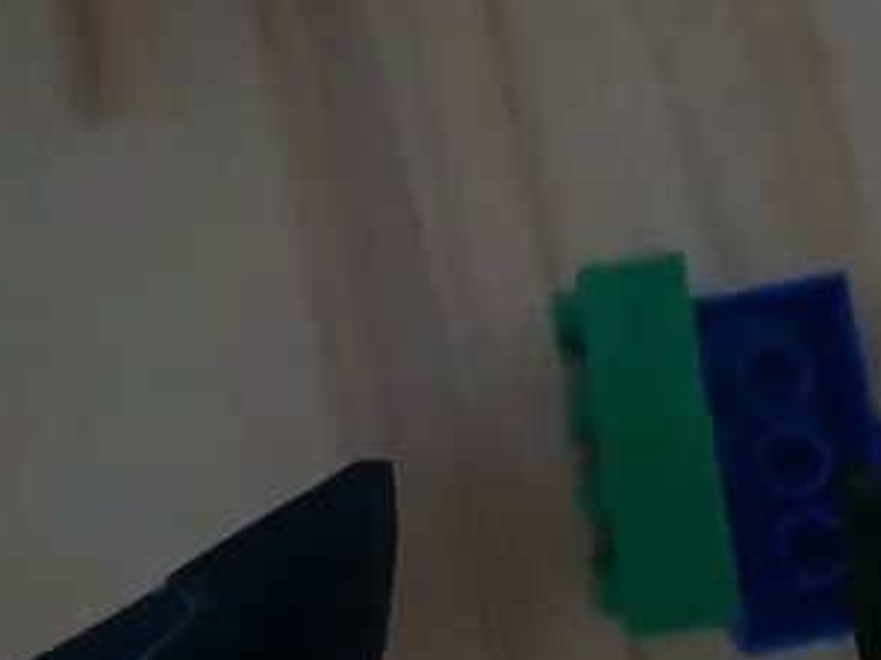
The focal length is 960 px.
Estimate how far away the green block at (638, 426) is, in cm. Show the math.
True span ≈ 6.4 cm
Edges: (612, 262), (672, 629)
Span in the image = sqrt((672 - 612)^2 + (629 - 262)^2) = 372 px
Distance from the camera = focal length * true span / span in the image = 960 * 6.4 / 372 = 16.5 cm
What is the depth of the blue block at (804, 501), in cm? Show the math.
True span ≈ 6.3 cm
Edges: (779, 283), (820, 640)
Span in the image = sqrt((820 - 779)^2 + (640 - 283)^2) = 359 px
Distance from the camera = focal length * true span / span in the image = 960 * 6.3 / 359 = 16.8 cm
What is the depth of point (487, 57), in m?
0.21
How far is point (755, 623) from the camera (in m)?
0.17
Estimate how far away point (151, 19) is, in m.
0.21
